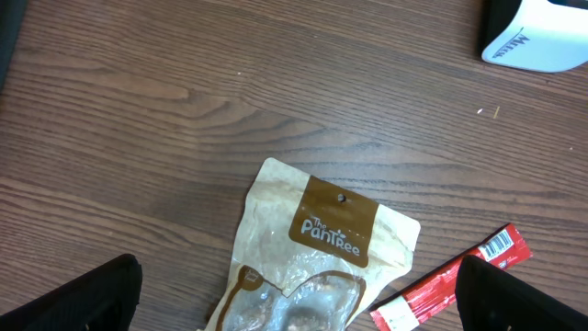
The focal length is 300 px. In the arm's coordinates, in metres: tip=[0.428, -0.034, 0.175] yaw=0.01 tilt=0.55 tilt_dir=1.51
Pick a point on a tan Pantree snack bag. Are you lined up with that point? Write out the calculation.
Tan Pantree snack bag: pixel (325, 243)
Spot straight below the gripper: (285, 223)
Offset right in the image ≈ 0.034 m
Offset up in the image ≈ -0.015 m
Image right, in the arm's axes = (cos(yaw), sin(yaw)) = (cos(0.01), sin(0.01)) = (1.000, 0.010)
Image up, in the arm's axes = (-sin(yaw), cos(yaw)) = (-0.010, 1.000)
Move = offset right · image right + offset up · image up = 0.034 · (1.000, 0.010) + (-0.015) · (-0.010, 1.000) = (0.034, -0.015) m
Goal = tip + move = (0.428, -0.034) + (0.034, -0.015) = (0.462, -0.049) m
Distance to move = √(0.034² + (-0.015)²) = 0.037 m
Lined up (within 0.02 m)? 0.037 ≥ 0.02, so no
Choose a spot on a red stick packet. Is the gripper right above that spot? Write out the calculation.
Red stick packet: pixel (424, 299)
Spot straight below the gripper: (285, 223)
Offset right in the image ≈ 0.126 m
Offset up in the image ≈ -0.068 m
Image right, in the arm's axes = (cos(yaw), sin(yaw)) = (cos(0.01), sin(0.01)) = (1.000, 0.010)
Image up, in the arm's axes = (-sin(yaw), cos(yaw)) = (-0.010, 1.000)
Move = offset right · image right + offset up · image up = 0.126 · (1.000, 0.010) + (-0.068) · (-0.010, 1.000) = (0.127, -0.067) m
Goal = tip + move = (0.428, -0.034) + (0.127, -0.067) = (0.555, -0.101) m
Distance to move = √(0.127² + (-0.067)²) = 0.144 m
Lined up (within 0.02 m)? 0.144 ≥ 0.02, so no
